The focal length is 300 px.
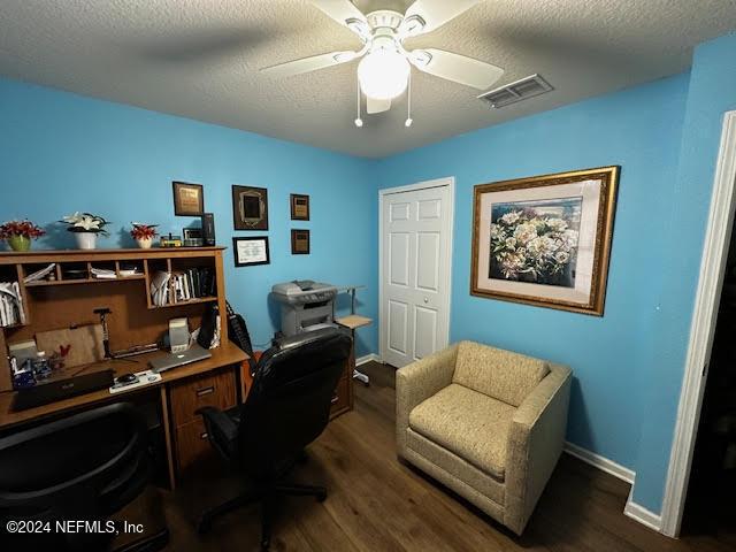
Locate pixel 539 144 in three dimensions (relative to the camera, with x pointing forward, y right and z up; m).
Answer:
(2.13, 1.22, 0.94)

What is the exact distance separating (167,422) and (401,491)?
1438mm

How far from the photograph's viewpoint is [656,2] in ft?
3.64

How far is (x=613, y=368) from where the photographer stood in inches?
75.5

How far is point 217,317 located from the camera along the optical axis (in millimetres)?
2123

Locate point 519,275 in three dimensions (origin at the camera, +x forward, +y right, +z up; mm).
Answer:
(2281, 1151, 4)

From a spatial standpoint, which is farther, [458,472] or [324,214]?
[324,214]

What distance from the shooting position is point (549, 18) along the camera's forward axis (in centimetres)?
121

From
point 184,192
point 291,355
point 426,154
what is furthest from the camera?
point 426,154

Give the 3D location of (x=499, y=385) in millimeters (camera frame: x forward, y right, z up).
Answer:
(2088, 917, -765)

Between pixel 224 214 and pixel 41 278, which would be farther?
pixel 224 214

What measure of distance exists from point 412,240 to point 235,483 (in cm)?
241

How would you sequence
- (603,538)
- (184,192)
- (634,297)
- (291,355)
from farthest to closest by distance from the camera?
(184,192)
(634,297)
(603,538)
(291,355)

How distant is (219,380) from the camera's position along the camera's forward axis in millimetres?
1921

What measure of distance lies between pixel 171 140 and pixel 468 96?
2051 millimetres

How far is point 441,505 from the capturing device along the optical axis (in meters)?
1.71

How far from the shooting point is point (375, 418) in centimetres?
252

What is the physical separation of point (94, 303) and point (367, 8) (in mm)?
2245

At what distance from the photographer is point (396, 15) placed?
104 cm

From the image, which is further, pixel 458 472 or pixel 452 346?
pixel 452 346

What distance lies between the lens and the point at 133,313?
6.69ft

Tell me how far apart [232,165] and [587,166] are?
2562 millimetres

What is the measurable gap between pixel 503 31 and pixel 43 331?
2.88 m
